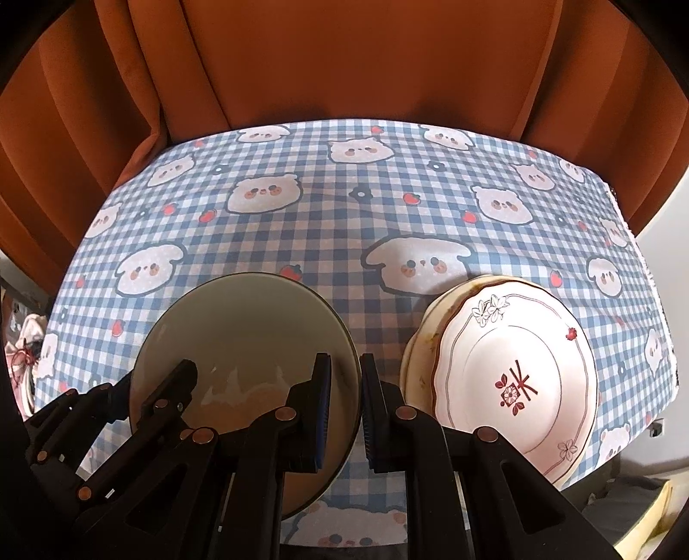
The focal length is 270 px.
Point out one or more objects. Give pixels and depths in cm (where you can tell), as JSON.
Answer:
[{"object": "blue checked tablecloth", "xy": [323, 224], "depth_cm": 28.9}, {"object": "pale green bowl", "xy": [241, 328], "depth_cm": 13.9}, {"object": "orange curtain", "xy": [345, 65]}, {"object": "white plate", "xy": [517, 345], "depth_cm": 19.3}]

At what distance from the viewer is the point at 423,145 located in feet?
1.25

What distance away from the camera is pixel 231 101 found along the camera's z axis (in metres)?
0.36

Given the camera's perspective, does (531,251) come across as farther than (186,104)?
No

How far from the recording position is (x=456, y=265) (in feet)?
0.87

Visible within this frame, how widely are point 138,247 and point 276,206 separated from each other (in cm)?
20.7

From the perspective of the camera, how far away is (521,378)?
18.0cm

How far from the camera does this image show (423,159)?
14.13 inches

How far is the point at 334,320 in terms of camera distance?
0.12 meters

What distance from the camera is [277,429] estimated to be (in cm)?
7.0

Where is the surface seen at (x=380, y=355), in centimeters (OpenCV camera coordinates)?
(3.2, 5.1, 22.0)

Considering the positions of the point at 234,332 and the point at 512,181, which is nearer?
the point at 234,332

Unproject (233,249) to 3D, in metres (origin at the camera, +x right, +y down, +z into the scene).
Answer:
(-0.121, -0.051, 0.274)

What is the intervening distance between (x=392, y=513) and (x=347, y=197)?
334 mm

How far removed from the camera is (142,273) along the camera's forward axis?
26.1 cm

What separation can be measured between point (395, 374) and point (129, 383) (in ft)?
0.64

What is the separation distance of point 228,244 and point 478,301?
0.26 metres

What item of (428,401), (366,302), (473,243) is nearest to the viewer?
(428,401)
